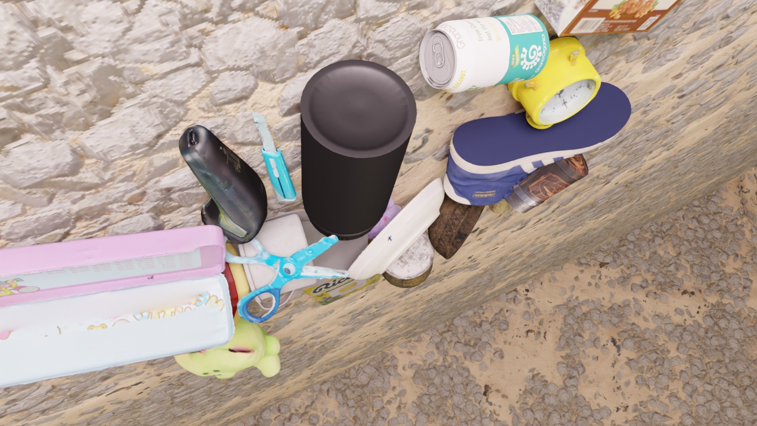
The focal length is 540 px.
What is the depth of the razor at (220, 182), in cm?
45.7
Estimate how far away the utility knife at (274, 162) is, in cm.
48.6
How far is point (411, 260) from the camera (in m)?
0.83
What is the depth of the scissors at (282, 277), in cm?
53.5
